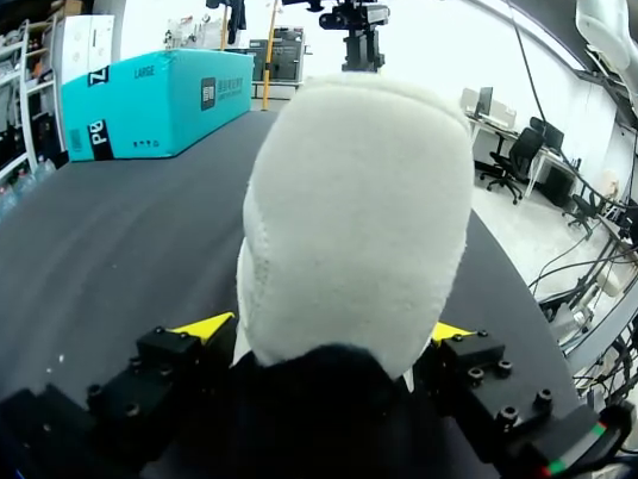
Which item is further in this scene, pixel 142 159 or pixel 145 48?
pixel 145 48

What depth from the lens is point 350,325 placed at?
0.204 ft

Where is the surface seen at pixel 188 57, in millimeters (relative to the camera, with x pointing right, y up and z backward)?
(-186, 254, -249)

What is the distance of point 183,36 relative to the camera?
206.0 centimetres

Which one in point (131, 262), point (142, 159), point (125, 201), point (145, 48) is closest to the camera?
point (131, 262)

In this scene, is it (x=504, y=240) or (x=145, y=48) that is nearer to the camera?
(x=504, y=240)

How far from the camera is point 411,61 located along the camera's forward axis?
7.664 feet

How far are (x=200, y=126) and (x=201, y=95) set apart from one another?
54 millimetres

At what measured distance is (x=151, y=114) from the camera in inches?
10.07

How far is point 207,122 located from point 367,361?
0.447 metres

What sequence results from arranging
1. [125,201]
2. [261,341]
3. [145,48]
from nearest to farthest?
[261,341], [125,201], [145,48]

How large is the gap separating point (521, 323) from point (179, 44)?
3.806 m

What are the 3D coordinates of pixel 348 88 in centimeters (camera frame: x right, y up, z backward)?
(0.6, 3.3, -4.8)

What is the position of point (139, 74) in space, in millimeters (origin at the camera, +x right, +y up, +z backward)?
(-242, 217, -215)

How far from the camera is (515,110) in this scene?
252.4cm

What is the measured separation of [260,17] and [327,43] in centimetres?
84.9

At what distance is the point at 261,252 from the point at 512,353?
174mm

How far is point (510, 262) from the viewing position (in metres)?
0.200

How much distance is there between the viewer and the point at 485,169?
3053 millimetres

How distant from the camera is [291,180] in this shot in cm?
5.5

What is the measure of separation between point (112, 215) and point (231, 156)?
0.179m

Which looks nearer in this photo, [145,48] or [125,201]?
[125,201]

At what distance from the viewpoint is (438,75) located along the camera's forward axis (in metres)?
2.418
